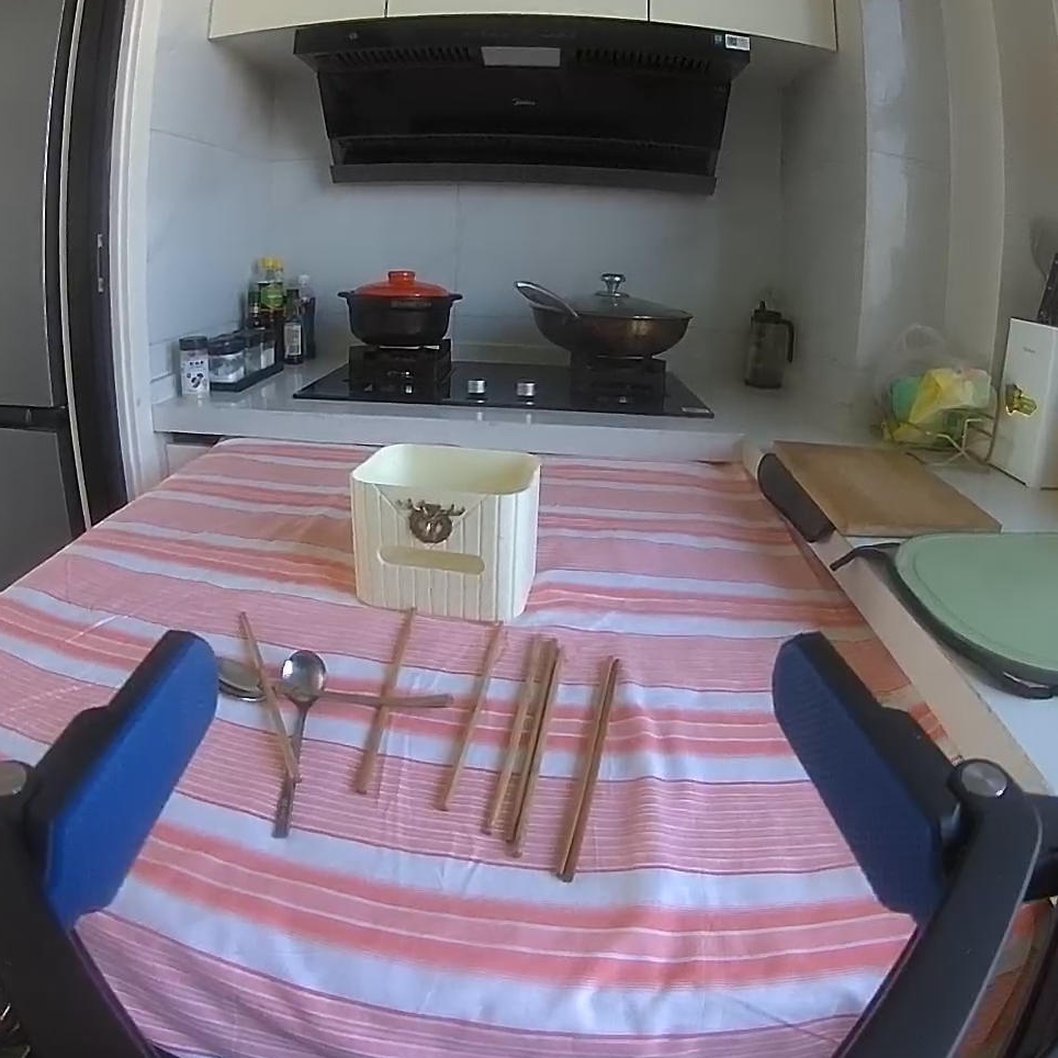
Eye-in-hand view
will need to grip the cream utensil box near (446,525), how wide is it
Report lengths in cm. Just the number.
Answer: 16.2
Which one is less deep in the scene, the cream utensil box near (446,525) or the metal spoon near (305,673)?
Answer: metal spoon
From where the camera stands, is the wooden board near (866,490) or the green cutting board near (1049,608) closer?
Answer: green cutting board
